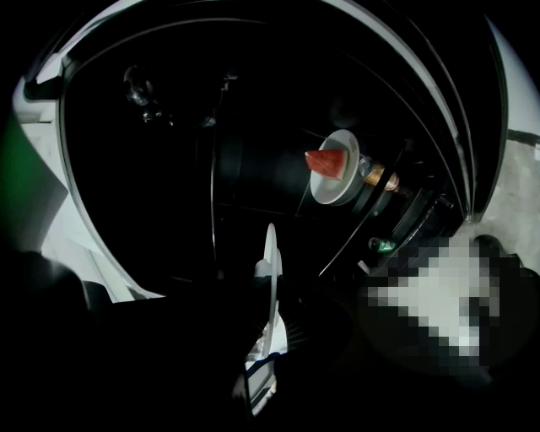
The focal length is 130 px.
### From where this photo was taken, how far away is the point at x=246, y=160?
around 33.5 cm

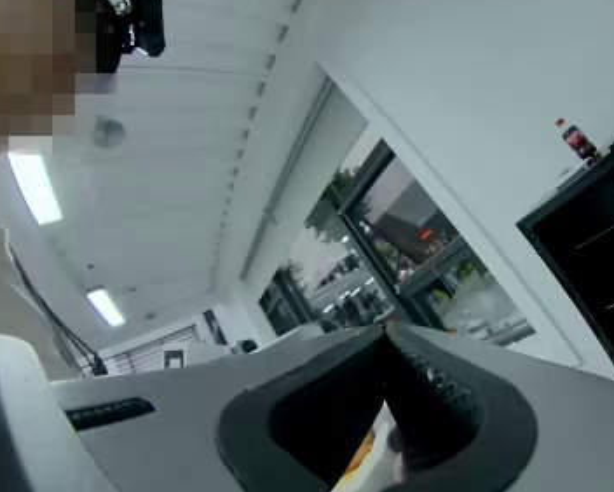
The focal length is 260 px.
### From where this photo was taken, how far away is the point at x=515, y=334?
around 126.4 cm

